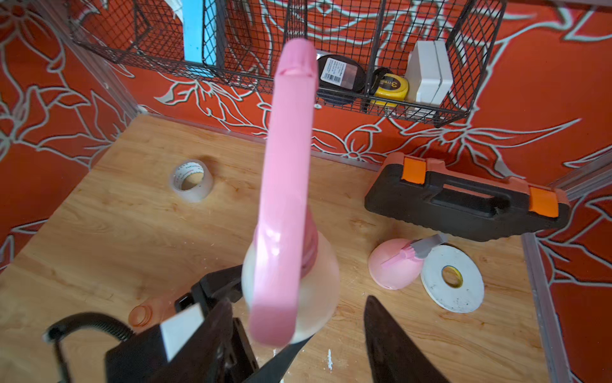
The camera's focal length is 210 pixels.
the black round case @ (x=341, y=74) ↔ the flat white tape disc @ (x=451, y=276) distance (inches) = 17.6
the yellow tape measure @ (x=389, y=88) to the opaque pink bottle @ (x=394, y=268) straight line (inches) = 10.2
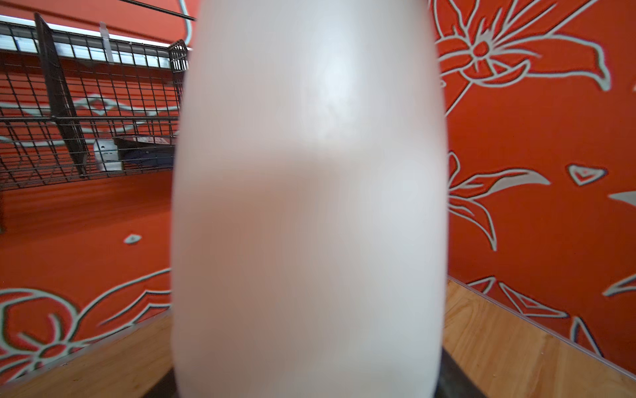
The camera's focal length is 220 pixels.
pixel (x=556, y=281) ↔ pixel (x=531, y=30) distance (inches) = 17.5
pixel (x=157, y=320) to pixel (x=127, y=365) straight line (inches) = 2.8
